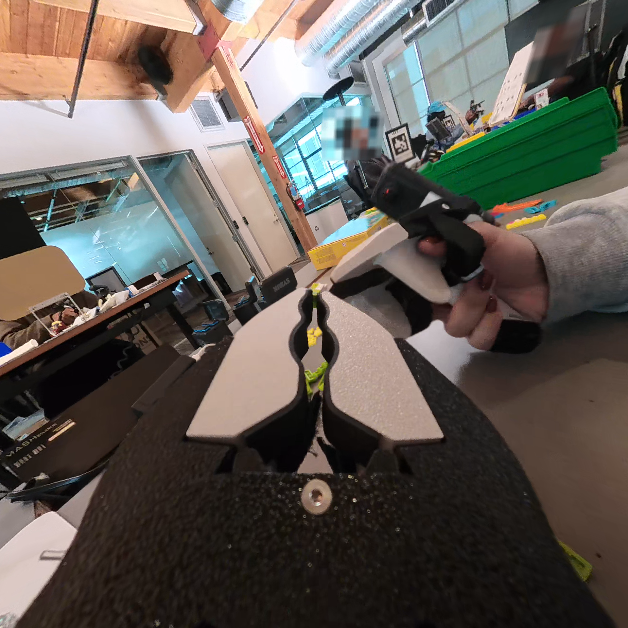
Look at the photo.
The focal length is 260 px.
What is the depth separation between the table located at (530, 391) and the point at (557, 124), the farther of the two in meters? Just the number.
0.26
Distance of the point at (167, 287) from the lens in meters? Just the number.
1.64
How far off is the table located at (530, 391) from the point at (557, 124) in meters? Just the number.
0.52
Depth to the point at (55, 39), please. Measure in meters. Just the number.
2.75
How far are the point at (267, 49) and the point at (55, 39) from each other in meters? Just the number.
2.64
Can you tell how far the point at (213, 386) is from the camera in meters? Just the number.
0.08
